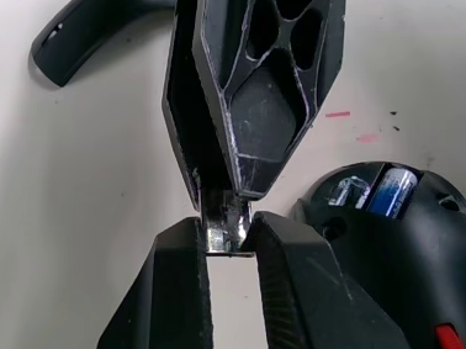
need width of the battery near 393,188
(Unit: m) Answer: 0.012 m.
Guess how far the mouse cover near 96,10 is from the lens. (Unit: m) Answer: 0.295 m.
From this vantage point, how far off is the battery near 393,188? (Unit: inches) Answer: 7.1 in.
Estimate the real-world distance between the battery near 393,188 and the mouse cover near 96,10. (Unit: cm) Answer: 20.7 cm.
